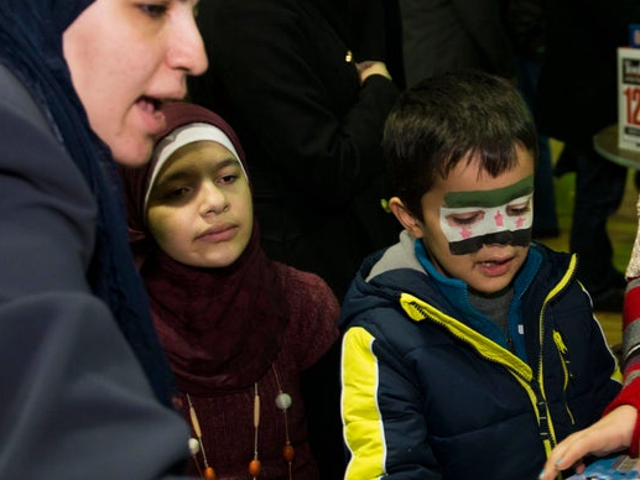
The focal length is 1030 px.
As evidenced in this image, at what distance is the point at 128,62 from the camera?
3.08ft

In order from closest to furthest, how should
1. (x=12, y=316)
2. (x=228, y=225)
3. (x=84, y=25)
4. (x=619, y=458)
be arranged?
(x=12, y=316)
(x=84, y=25)
(x=619, y=458)
(x=228, y=225)

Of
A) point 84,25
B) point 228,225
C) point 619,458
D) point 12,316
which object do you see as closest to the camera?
point 12,316

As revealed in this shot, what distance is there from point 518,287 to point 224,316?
18.3 inches

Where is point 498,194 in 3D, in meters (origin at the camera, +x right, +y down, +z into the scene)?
(0.26, -0.07, 1.48)

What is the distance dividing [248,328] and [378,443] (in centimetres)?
36

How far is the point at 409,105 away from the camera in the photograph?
1.62 m

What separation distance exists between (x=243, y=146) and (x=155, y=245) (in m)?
0.48

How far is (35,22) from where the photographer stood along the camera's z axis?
0.94 m

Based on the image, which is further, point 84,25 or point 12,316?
point 84,25

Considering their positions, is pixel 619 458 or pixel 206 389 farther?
pixel 206 389

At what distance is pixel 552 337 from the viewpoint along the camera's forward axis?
4.96ft

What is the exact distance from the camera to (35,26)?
3.08ft

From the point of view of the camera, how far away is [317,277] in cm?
189

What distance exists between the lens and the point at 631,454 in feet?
4.15

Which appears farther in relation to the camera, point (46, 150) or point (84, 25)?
point (84, 25)

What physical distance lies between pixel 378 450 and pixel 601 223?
2.84 m

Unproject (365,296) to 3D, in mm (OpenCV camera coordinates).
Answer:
(68, 82, 1511)

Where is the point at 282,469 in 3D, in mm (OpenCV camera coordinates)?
(-58, 373, 1696)

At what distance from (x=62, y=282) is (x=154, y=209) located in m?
0.92

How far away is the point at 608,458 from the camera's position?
130 centimetres

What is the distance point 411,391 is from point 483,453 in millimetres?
137

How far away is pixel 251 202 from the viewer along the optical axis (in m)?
1.78
